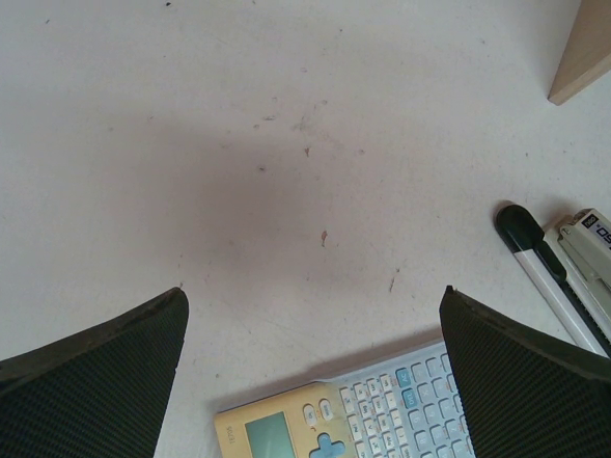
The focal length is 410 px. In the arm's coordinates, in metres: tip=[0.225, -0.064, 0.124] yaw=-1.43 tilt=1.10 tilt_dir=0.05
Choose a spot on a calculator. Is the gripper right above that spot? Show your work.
Calculator: pixel (378, 430)
Where the gripper would land: (280, 315)
Offset right in the image ≈ 0.059 m
Offset up in the image ≈ -0.069 m
Image right, in the arm's axes = (cos(yaw), sin(yaw)) = (cos(-1.43), sin(-1.43)) = (0.140, -0.990)
Image up, in the arm's axes = (-sin(yaw), cos(yaw)) = (0.990, 0.140)
Move = offset right * image right + offset up * image up = 0.059 * (0.140, -0.990) + (-0.069) * (0.990, 0.140) = (-0.060, -0.068) m
New position = tip + move = (0.225, -0.064) + (-0.060, -0.068) = (0.165, -0.132) m
Length of the move = sqrt((-0.060)^2 + (-0.068)^2) = 0.091 m
Lined up (within 0.02 m)? 0.091 >= 0.02, so no
